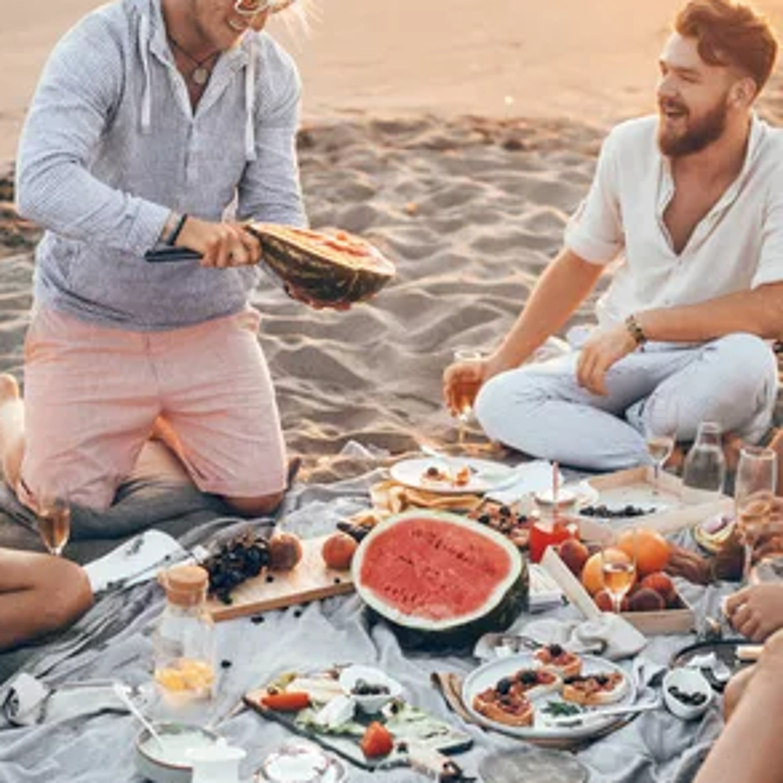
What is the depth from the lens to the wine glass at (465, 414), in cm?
588.7
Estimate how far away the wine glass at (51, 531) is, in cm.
505.7
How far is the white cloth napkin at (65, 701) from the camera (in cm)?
427.0
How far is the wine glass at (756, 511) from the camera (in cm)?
461.3
